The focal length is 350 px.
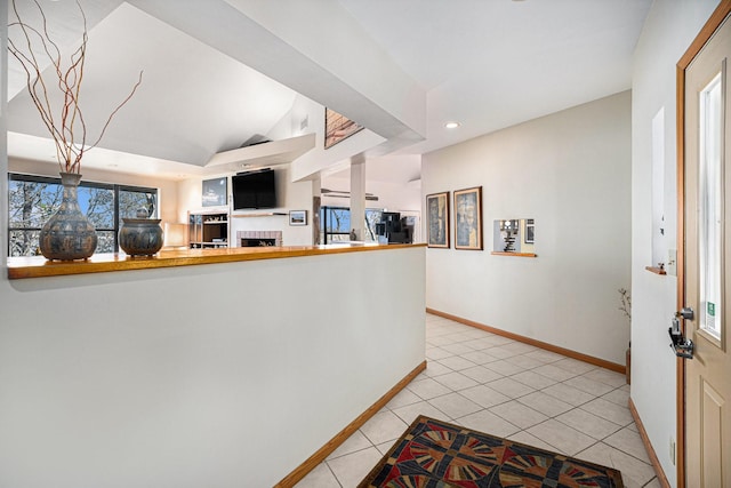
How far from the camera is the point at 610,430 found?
2.44 m

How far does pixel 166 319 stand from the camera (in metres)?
1.31

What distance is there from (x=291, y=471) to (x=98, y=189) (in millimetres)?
8032

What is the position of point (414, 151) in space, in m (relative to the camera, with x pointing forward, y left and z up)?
(5.72, -0.79, 1.50)

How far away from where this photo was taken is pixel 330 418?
2.22m

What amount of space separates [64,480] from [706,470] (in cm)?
220

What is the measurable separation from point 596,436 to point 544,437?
1.17 ft

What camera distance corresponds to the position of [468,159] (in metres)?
5.07

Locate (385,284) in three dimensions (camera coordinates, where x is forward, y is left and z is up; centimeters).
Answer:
(293, -17, -33)

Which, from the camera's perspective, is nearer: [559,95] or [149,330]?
[149,330]

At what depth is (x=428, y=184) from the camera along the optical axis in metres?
5.81

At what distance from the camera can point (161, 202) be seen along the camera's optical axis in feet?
27.5

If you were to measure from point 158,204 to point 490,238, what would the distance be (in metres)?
7.56

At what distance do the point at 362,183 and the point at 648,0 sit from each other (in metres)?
3.25

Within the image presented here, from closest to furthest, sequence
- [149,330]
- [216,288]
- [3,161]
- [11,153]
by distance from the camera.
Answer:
[3,161] → [149,330] → [216,288] → [11,153]

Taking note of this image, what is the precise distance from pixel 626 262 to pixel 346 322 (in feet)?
9.39

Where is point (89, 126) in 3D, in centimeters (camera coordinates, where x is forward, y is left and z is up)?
(506, 397, 169)

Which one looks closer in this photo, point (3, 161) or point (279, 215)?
point (3, 161)

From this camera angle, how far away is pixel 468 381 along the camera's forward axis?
327 centimetres

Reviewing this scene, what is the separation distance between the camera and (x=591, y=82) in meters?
3.15

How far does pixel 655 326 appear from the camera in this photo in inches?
80.5

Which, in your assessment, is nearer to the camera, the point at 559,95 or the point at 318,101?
the point at 318,101

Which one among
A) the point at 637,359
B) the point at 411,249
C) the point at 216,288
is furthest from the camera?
the point at 411,249
